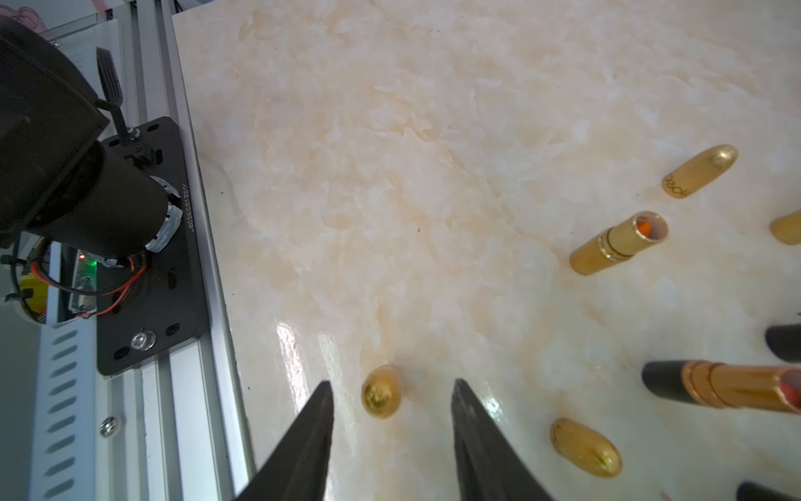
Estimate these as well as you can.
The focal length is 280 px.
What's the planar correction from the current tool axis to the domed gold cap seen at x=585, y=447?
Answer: 91 mm right, 53 mm down
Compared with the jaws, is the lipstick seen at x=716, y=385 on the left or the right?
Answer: right
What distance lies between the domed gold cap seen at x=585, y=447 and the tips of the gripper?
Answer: about 107 mm
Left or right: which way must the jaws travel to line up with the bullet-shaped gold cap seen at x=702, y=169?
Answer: right
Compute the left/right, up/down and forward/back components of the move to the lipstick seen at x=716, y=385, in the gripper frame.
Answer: 148 mm right, 25 mm down, 26 mm forward
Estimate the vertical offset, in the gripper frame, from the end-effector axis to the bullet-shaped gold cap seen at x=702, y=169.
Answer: 44 mm up
